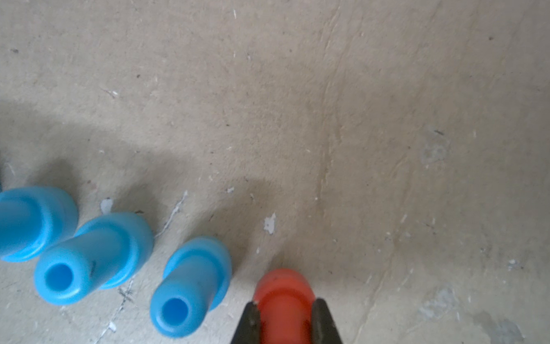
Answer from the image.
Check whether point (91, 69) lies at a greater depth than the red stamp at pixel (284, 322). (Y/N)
Y
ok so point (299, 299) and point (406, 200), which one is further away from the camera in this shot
point (406, 200)
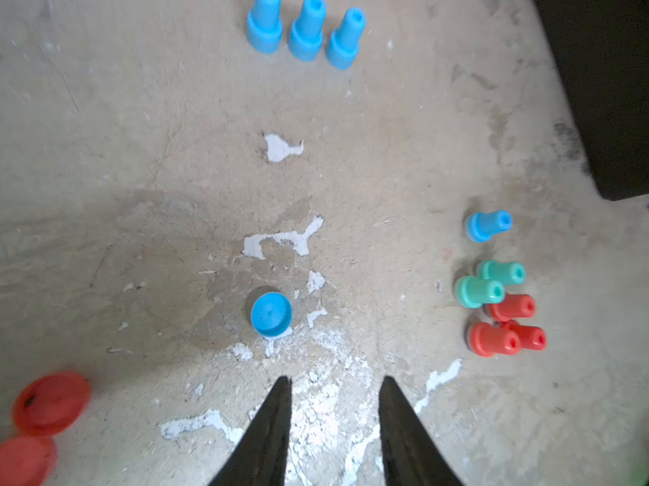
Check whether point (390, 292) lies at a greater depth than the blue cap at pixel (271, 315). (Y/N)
Y
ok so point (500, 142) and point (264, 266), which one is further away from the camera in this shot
point (500, 142)
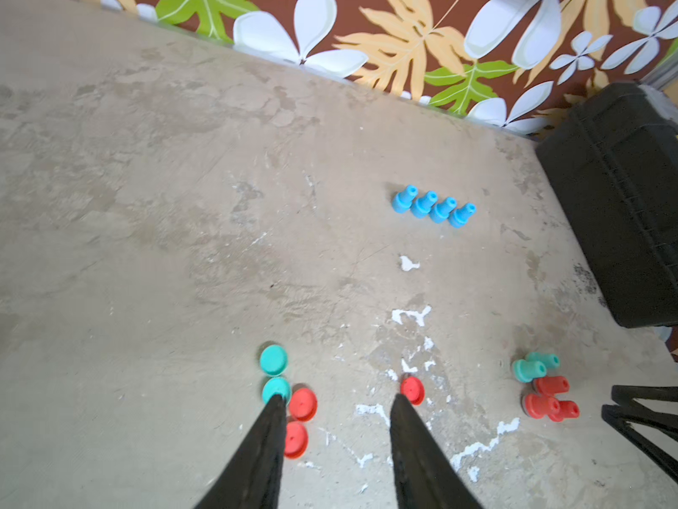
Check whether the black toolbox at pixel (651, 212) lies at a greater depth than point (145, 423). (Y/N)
Y
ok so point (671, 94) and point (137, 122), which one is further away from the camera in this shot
point (671, 94)
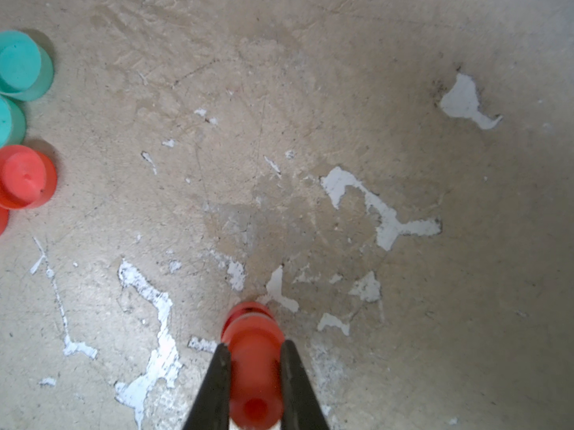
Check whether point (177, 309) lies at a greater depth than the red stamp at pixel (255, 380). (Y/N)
Y
